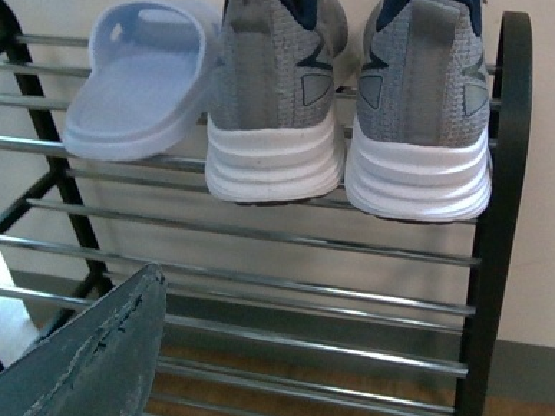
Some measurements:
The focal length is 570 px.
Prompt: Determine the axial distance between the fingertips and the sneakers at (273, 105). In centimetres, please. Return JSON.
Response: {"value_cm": 19.8}

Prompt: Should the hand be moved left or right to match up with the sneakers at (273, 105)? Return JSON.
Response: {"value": "left"}

